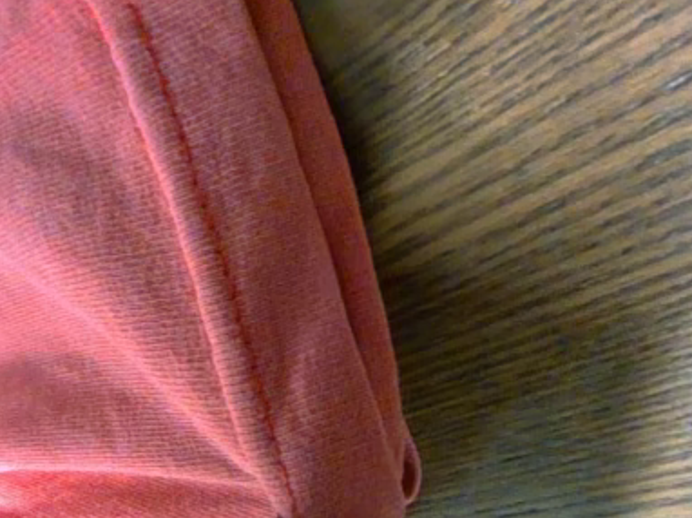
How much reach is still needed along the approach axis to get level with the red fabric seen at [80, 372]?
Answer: 1.7 centimetres
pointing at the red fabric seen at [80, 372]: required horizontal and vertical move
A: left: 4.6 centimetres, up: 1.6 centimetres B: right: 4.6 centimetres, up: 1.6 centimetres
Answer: A
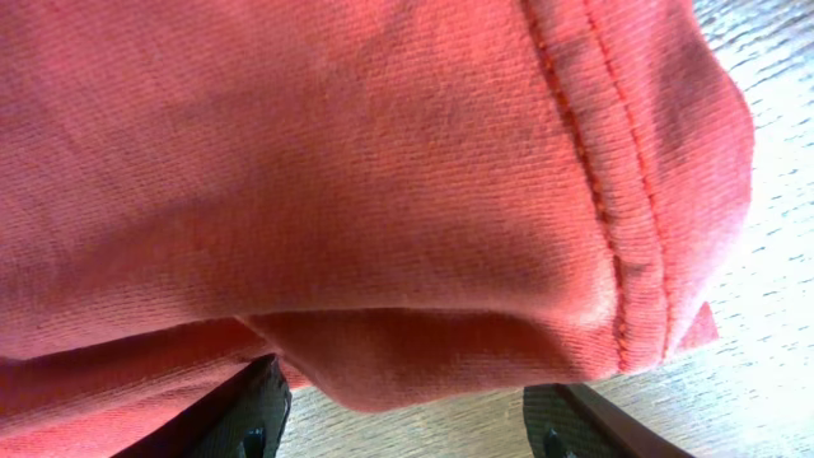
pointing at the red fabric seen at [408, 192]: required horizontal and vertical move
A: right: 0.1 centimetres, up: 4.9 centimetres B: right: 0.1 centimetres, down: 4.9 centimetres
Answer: A
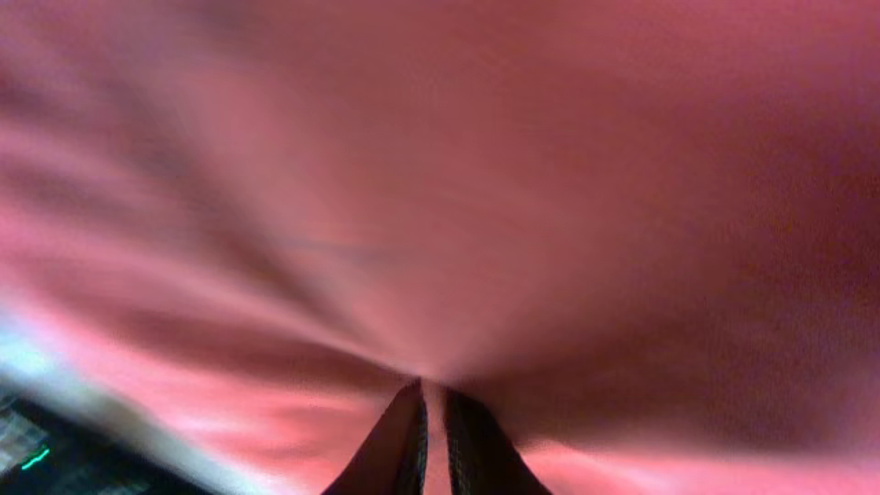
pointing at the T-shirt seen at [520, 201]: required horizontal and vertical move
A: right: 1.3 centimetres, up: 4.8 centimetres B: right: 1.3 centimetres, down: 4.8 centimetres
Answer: A
